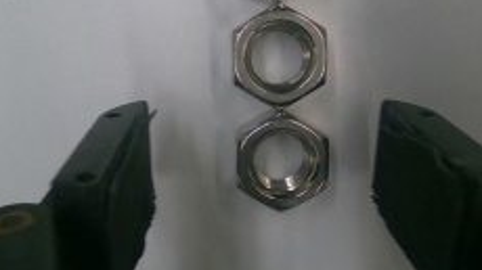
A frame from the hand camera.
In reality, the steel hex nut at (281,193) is 21 mm wide.
